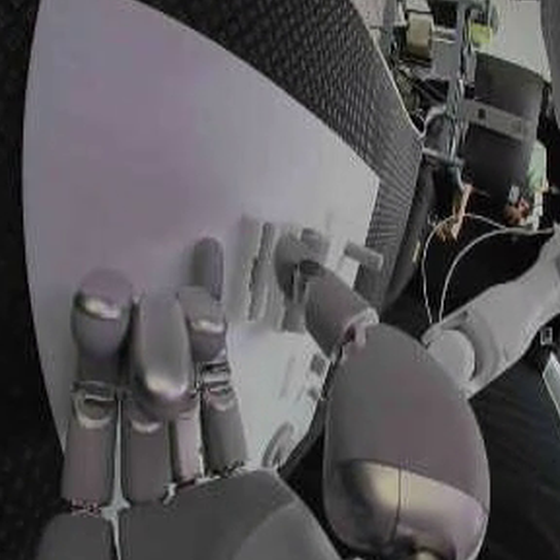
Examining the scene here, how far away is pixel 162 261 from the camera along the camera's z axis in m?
0.117

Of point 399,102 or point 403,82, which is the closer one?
point 399,102

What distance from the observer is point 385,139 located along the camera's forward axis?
354mm

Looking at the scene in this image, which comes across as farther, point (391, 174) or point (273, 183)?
point (391, 174)

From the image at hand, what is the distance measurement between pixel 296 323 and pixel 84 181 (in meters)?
0.152

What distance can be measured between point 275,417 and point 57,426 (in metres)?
0.242

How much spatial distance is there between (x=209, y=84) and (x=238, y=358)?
0.145m

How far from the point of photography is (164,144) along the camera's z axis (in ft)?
0.333

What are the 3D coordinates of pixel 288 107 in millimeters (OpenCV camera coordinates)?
(7, -91, 162)

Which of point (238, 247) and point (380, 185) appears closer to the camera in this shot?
point (238, 247)

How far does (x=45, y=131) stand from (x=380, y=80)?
1.121 feet

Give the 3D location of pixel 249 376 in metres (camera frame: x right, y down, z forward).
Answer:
(-0.025, 0.064, 0.212)

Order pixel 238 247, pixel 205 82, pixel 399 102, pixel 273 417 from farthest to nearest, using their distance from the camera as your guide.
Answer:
pixel 399 102
pixel 273 417
pixel 238 247
pixel 205 82

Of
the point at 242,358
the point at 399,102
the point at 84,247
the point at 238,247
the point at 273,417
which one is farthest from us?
the point at 399,102

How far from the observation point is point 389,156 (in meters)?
0.390

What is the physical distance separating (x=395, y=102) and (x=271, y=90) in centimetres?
31.5

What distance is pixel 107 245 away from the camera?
92 mm

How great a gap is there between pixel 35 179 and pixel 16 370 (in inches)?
2.39

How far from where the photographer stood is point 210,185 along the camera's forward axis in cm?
12.9

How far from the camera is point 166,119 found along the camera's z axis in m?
0.099

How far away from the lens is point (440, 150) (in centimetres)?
108.1

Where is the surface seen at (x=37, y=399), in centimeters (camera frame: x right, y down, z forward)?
(-10.3, 3.8, 7.6)

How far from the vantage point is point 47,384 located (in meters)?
0.079
